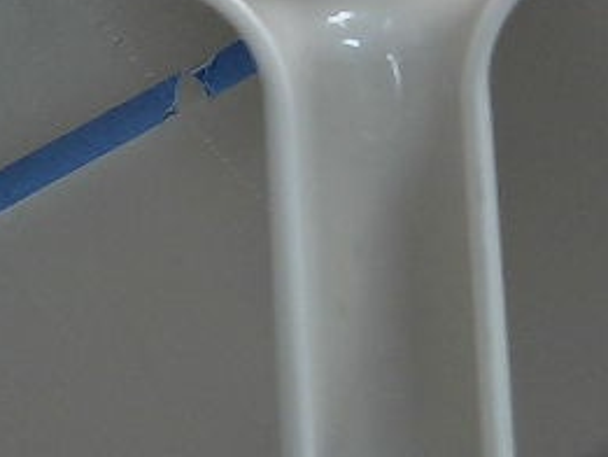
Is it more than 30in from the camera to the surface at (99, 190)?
No
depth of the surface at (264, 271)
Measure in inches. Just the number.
12.5
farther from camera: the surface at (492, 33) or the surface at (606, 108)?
surface at (606, 108)
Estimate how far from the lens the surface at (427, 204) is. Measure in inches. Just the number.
5.9
